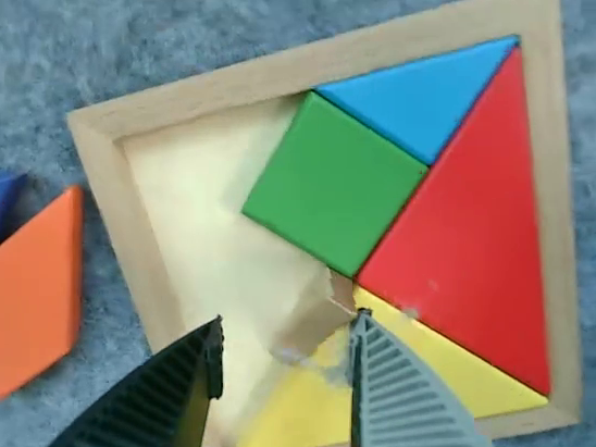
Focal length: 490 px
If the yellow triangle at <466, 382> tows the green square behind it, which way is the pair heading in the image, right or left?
right
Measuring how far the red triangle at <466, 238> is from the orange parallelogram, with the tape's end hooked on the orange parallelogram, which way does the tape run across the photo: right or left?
right
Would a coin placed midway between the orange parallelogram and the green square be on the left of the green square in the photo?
yes
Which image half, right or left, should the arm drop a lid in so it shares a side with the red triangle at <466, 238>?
right
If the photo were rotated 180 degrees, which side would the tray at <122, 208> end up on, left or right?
right
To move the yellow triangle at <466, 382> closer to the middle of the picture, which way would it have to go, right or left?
left
